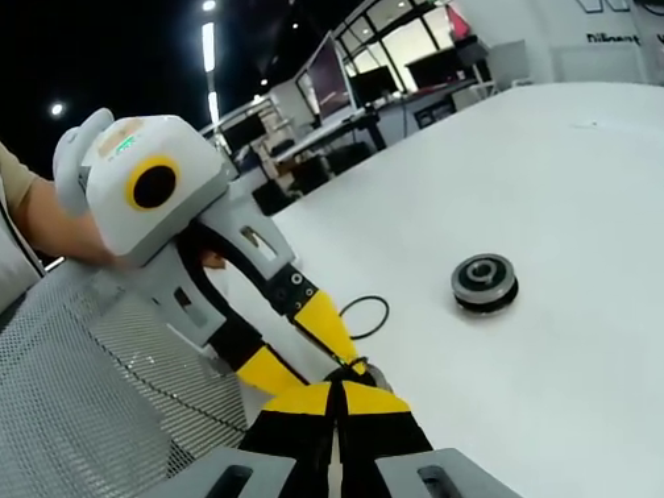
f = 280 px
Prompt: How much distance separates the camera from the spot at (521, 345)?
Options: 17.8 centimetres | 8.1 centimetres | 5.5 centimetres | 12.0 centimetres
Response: 12.0 centimetres

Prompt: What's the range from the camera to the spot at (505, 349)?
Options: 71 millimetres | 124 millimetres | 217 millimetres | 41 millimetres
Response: 124 millimetres

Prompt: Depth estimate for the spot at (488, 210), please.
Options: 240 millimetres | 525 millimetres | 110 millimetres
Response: 240 millimetres

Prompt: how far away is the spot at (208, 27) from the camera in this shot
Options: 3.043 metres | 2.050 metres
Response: 2.050 metres

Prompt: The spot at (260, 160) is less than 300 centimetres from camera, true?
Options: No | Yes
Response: No

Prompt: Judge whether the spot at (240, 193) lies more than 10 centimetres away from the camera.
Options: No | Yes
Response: Yes

